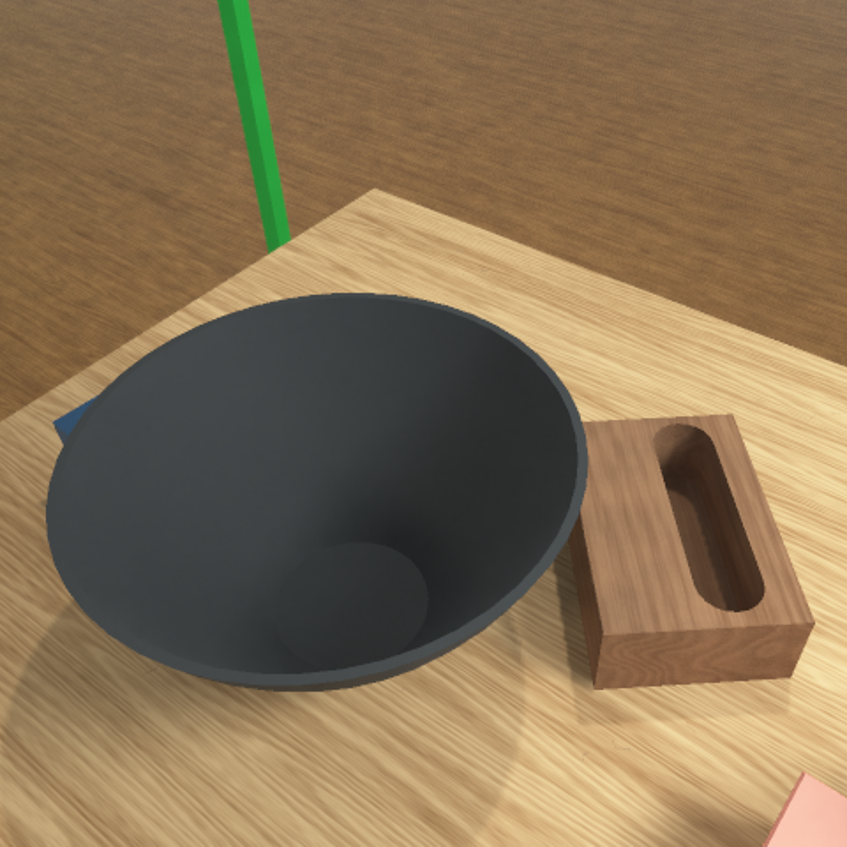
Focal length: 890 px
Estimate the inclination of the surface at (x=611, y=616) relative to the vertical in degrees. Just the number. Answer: 89
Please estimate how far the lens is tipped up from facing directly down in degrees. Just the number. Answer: 46
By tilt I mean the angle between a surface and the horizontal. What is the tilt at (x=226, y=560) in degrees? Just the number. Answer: 56
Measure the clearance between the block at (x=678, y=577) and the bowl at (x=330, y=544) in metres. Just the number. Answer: 0.034
